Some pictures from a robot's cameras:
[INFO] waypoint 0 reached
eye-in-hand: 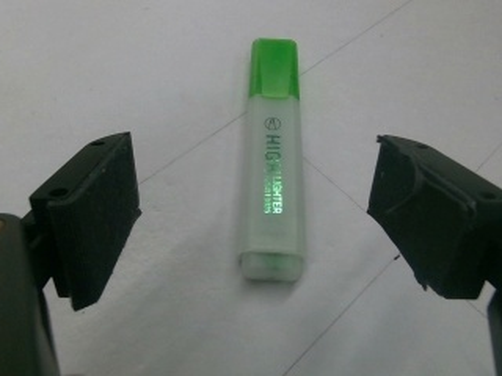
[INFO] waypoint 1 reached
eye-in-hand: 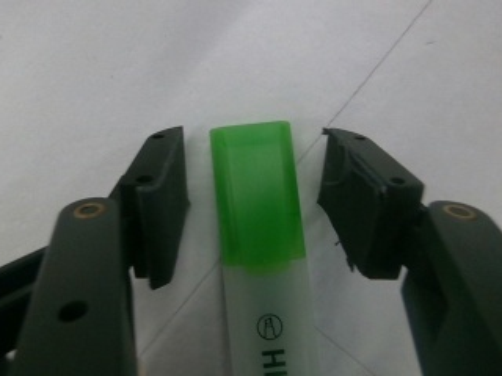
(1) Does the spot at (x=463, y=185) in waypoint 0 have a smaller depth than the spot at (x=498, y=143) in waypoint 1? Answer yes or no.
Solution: Yes
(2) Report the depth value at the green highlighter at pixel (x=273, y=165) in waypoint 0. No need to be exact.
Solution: 14cm
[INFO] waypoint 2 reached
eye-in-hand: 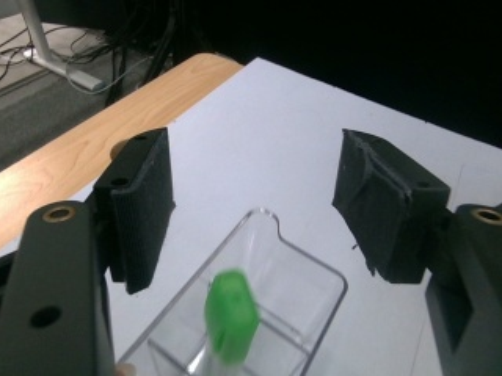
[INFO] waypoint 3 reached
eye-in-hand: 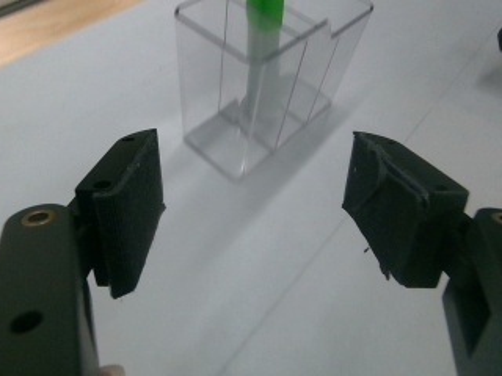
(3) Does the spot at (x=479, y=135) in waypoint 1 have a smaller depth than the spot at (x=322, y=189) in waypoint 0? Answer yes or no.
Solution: Yes
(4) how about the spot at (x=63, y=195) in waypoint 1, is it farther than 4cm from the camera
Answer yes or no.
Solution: Yes
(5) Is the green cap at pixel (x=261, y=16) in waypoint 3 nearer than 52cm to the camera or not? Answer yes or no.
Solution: Yes
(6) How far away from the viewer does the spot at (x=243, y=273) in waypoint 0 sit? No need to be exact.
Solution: 12cm
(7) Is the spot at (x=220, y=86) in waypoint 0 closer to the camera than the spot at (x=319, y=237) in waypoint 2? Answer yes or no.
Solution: Yes
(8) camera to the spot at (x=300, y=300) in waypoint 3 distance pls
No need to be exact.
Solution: 20cm
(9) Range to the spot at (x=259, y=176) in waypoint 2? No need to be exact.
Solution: 34cm
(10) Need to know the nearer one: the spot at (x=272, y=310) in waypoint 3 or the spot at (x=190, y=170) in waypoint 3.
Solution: The spot at (x=272, y=310) in waypoint 3
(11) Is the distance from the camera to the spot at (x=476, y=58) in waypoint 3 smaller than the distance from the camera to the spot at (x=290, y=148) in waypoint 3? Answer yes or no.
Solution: No
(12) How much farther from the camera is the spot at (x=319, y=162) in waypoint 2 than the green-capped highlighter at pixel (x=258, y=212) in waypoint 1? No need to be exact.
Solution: 27cm
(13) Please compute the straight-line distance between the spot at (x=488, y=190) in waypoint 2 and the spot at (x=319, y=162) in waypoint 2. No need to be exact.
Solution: 18cm
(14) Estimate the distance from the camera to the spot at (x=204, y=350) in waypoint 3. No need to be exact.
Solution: 18cm
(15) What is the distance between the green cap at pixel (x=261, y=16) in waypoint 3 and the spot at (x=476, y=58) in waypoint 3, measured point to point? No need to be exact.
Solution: 27cm
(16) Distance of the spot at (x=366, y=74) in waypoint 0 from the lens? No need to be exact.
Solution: 18cm
